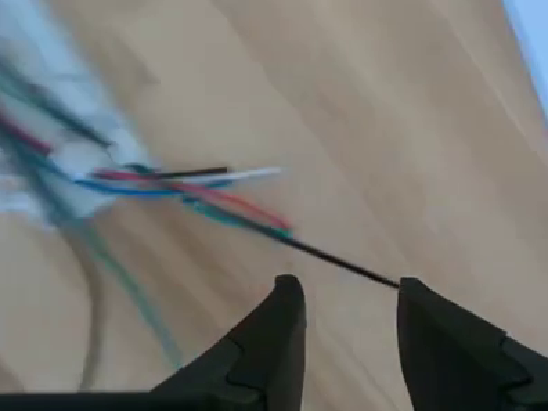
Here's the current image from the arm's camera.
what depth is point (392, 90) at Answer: 21.7cm.
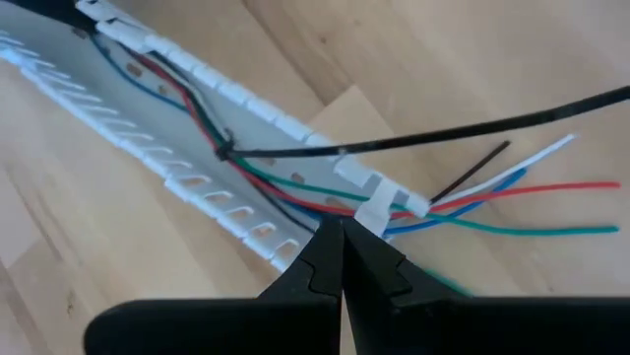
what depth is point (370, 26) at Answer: 15.7cm.
